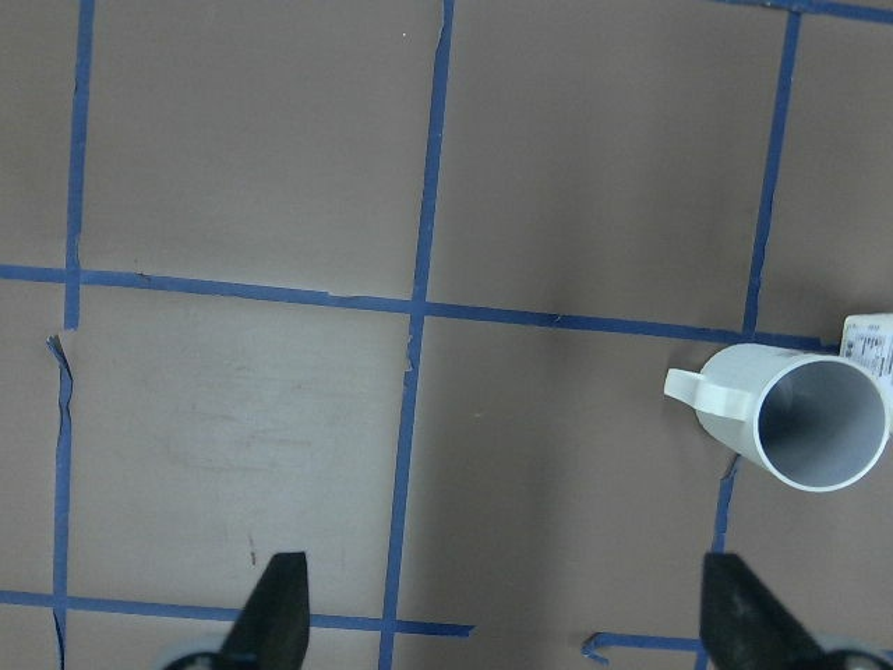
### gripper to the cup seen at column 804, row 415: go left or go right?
right

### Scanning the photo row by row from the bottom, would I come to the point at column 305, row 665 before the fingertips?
yes

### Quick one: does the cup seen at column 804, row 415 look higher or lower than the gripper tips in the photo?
higher

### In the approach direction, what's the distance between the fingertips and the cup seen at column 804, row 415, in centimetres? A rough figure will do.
28 cm

